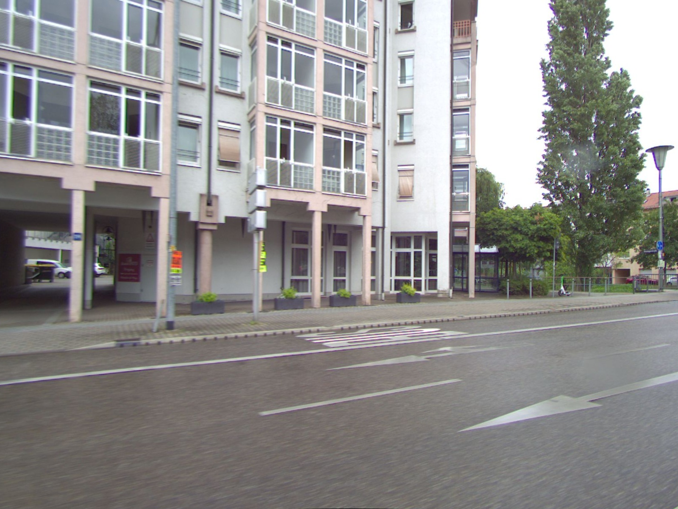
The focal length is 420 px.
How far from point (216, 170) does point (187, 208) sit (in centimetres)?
166

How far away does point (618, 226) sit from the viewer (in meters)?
32.7

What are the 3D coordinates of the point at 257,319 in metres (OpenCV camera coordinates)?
(-2.34, 1.79, 12.05)

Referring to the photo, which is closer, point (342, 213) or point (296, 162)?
point (296, 162)

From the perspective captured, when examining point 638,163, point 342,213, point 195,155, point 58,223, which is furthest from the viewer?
point 638,163

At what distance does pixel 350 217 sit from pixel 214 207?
5.68 metres

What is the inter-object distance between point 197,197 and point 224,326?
17.7 ft

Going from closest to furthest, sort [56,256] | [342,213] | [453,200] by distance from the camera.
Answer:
1. [342,213]
2. [453,200]
3. [56,256]

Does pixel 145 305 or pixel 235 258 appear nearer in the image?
pixel 145 305

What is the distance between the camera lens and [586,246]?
31219 mm

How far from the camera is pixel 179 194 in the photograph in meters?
14.4

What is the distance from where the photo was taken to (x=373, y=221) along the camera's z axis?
1837 cm

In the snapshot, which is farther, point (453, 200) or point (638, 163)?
point (638, 163)

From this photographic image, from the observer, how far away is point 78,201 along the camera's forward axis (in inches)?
474

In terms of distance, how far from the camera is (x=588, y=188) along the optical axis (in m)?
32.0

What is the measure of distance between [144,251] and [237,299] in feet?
13.4

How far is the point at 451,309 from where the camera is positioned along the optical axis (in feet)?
49.5

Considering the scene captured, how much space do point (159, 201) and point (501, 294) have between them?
15.8 metres

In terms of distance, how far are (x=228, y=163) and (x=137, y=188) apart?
3.45 meters

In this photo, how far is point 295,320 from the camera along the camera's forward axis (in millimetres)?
12428

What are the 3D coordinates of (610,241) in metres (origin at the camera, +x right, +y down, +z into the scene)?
(20.59, -0.90, 30.91)

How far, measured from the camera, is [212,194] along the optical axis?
14818 mm

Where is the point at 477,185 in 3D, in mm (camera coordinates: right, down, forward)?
(16151, -7707, 47974)
